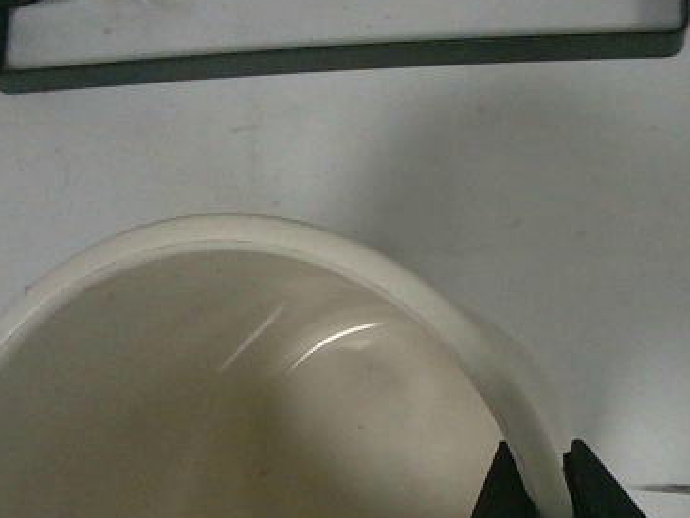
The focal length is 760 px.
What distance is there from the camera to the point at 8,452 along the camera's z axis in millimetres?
112

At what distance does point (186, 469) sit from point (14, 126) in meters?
0.165

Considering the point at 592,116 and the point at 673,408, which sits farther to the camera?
the point at 592,116

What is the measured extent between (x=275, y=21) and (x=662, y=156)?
0.128 m

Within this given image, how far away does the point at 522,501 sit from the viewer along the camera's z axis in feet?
0.261

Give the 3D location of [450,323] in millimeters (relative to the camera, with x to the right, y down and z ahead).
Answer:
(12, 7, 86)

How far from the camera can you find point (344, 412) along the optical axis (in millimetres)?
168

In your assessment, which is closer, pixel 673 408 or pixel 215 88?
pixel 673 408

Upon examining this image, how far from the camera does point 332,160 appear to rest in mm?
236

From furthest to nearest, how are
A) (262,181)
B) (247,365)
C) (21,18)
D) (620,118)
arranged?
(21,18), (262,181), (620,118), (247,365)

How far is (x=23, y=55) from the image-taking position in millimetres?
274

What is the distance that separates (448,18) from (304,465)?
14.1 cm

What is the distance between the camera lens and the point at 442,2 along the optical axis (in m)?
0.233

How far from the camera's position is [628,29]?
21.4 centimetres

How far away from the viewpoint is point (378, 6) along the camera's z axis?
23.9 centimetres

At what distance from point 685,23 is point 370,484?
15.5 centimetres

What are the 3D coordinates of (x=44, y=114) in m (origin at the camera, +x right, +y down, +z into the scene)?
(-0.099, -0.048, 0.270)

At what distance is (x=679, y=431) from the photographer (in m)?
0.190

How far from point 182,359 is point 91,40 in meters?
0.163

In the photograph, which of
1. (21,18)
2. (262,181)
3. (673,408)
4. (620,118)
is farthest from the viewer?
(21,18)

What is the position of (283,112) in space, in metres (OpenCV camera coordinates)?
(-0.019, -0.046, 0.244)

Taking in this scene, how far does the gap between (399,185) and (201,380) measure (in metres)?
0.098

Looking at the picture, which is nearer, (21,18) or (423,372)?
(423,372)
